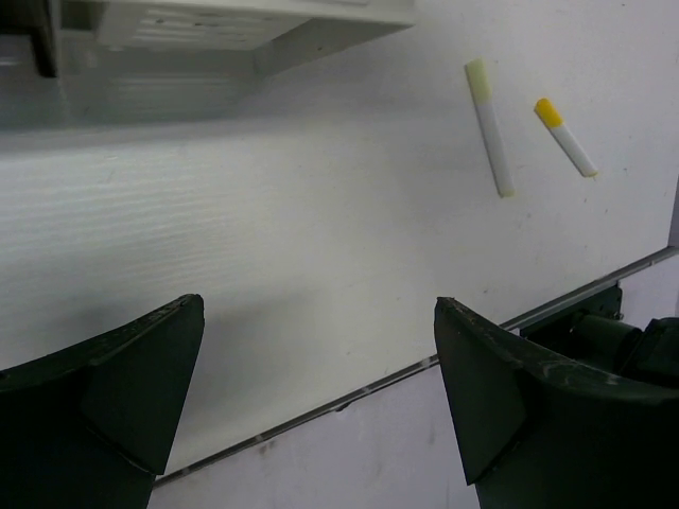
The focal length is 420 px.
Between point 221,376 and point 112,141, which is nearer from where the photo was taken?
point 112,141

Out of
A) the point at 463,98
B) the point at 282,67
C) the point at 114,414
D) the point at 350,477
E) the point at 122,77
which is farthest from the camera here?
the point at 350,477

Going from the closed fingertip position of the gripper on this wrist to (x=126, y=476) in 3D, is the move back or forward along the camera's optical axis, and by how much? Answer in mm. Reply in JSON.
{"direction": "back", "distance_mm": 53}

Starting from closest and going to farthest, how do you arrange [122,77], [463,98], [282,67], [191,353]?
[191,353], [122,77], [282,67], [463,98]

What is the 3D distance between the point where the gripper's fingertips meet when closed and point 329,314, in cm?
16.1

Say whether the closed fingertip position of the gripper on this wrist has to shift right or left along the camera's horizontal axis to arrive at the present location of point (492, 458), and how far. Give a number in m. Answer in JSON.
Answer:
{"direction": "right", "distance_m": 0.043}

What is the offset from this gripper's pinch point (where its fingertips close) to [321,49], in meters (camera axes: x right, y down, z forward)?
(0.001, -0.114, 0.042)

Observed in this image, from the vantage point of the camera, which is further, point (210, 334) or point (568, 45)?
point (568, 45)

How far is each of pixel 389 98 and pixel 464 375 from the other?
23.1cm

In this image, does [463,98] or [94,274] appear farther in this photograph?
[463,98]

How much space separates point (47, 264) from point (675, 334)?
19.95 inches

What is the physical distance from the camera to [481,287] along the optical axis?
394mm

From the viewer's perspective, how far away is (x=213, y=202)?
0.247m

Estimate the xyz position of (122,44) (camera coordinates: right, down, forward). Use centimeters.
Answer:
(-9.1, -9.4, 18.0)

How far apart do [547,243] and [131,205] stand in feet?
1.304

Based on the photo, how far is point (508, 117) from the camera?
363 millimetres

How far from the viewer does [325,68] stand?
0.264 m

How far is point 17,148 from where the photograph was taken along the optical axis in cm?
19.3

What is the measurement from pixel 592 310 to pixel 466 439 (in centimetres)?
47.0

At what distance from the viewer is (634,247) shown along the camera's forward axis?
544mm

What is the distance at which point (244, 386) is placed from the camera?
11.22 inches

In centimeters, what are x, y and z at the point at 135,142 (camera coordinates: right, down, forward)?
(-10.3, -6.1, 21.8)

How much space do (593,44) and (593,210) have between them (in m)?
0.175

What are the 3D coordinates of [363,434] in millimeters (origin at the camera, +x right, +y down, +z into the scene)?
(27, 148, 349)

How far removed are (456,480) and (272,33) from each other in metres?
0.452

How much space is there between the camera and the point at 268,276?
0.906 ft

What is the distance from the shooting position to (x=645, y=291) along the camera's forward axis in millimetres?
584
